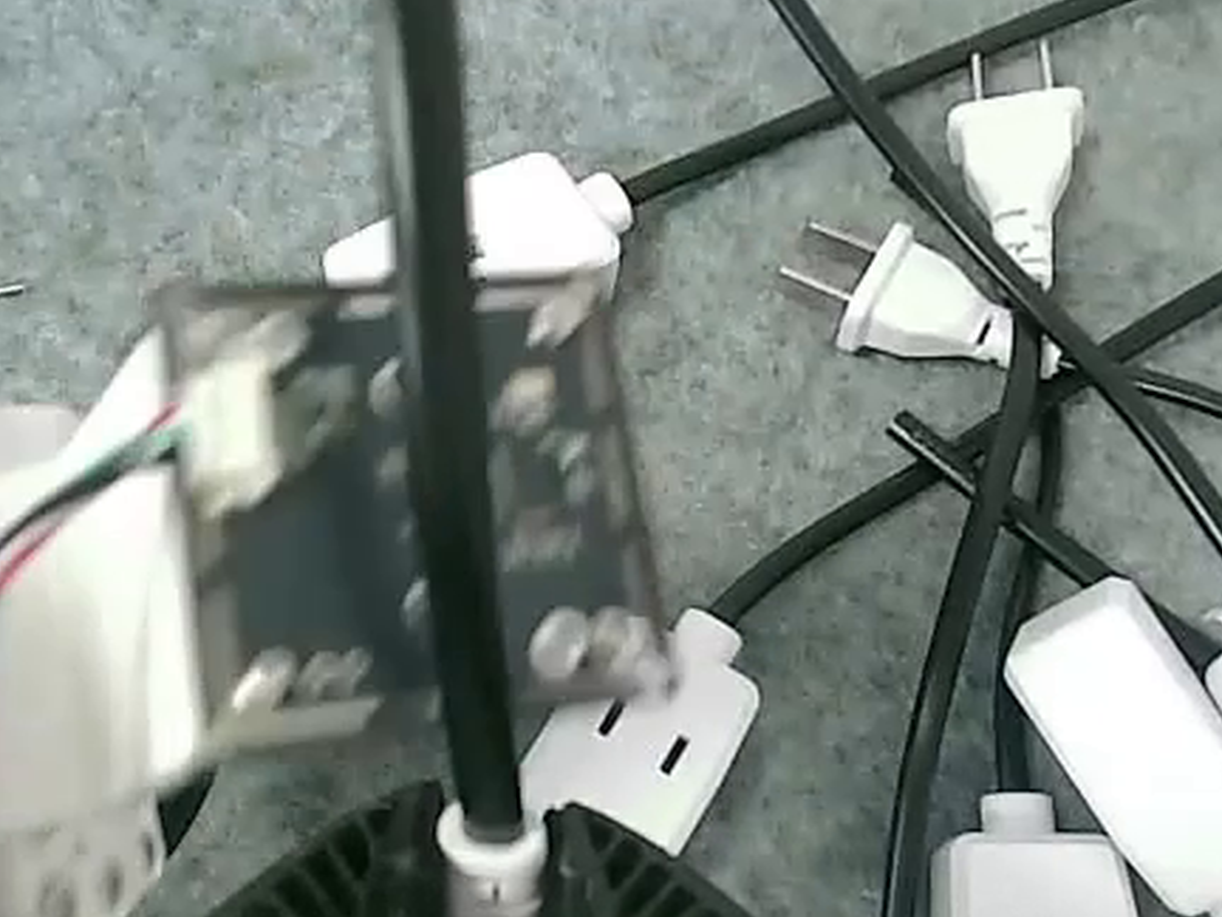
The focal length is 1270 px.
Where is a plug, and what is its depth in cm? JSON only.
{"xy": [1011, 140], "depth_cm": 23.5}
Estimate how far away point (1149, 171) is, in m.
0.246
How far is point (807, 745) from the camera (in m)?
0.225
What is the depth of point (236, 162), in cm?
26.0
